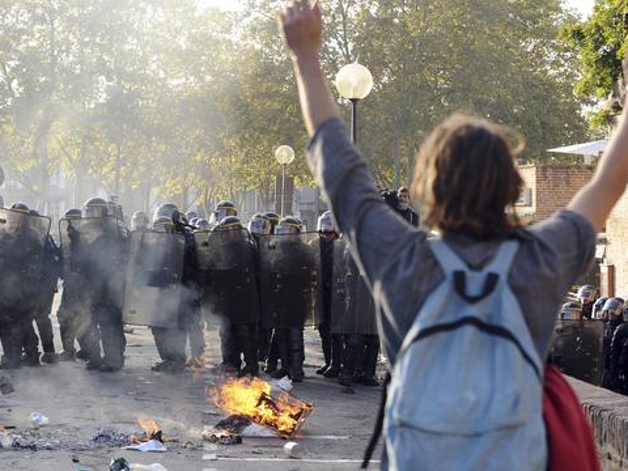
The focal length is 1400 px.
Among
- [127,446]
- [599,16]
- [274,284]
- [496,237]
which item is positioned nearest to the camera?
[496,237]

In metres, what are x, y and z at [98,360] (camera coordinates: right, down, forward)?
(-2.40, 1.40, 15.63)

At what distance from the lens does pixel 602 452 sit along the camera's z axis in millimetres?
6976

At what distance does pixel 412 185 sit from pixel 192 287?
42.7 ft

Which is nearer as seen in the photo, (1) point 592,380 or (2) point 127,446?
(2) point 127,446

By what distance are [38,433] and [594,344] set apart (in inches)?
214

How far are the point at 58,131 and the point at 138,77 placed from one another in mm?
5987

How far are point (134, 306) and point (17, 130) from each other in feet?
130

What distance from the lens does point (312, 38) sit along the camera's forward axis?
3196mm

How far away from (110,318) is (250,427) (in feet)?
17.0

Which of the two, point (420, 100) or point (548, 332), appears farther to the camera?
point (420, 100)

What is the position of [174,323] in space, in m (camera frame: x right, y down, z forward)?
(-1.58, 1.00, 15.87)

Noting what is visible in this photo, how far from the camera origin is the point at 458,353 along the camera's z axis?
2.77 meters

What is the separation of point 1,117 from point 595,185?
51373 mm

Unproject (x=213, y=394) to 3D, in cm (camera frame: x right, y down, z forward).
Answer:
(-95, 150, 1325)

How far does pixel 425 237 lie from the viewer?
9.68ft

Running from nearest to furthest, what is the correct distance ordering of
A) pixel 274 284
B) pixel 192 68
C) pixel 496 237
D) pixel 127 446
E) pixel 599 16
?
1. pixel 496 237
2. pixel 127 446
3. pixel 274 284
4. pixel 599 16
5. pixel 192 68

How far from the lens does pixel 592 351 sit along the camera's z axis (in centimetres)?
1330

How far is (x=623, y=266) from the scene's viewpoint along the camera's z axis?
26467 mm

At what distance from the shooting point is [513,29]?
1612 inches

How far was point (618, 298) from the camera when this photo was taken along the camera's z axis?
14395 mm

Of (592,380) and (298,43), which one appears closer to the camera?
(298,43)

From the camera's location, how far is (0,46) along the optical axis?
2098 inches
